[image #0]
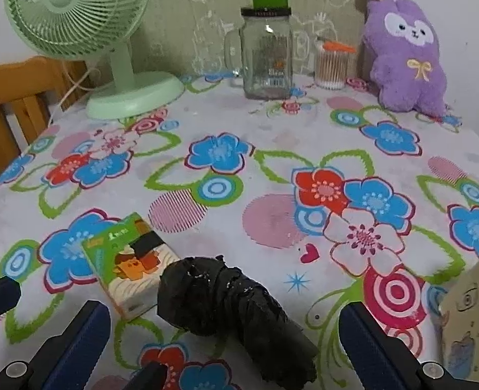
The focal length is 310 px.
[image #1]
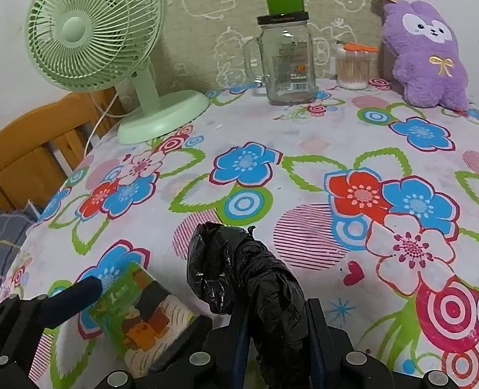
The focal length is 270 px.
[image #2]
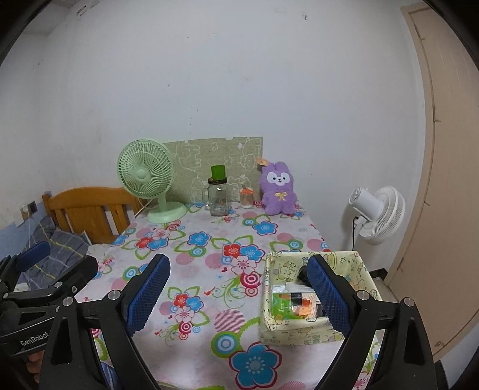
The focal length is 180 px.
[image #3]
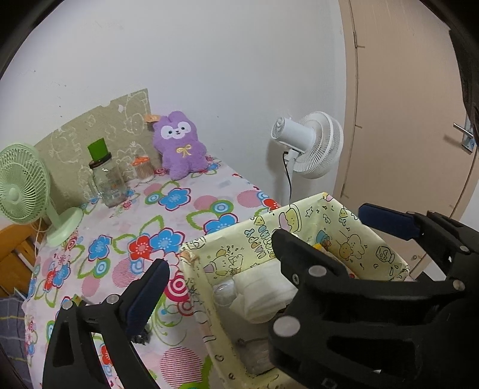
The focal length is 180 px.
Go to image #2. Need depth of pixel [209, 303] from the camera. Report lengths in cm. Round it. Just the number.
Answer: 35
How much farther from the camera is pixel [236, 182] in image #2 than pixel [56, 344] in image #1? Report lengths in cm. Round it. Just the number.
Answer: 64
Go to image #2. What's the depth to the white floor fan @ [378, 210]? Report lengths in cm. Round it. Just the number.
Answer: 64
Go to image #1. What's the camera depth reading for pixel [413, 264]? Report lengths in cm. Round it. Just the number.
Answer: 15
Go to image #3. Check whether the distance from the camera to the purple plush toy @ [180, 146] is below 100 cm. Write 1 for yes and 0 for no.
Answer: 1
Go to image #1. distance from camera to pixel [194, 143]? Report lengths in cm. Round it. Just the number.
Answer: 35
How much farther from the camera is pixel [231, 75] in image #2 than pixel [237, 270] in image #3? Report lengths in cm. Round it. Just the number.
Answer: 39
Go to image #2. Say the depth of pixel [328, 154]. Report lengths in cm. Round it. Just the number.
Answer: 75
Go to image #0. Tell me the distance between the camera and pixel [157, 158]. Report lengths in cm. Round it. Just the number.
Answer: 34
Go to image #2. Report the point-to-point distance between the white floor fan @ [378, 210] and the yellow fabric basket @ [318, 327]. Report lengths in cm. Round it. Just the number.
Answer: 69
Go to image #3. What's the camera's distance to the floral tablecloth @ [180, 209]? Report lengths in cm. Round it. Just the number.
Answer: 39
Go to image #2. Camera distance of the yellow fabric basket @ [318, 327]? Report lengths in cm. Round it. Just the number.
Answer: 20
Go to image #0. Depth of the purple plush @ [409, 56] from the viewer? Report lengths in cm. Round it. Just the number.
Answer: 39
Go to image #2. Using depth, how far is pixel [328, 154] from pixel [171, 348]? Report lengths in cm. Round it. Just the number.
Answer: 89
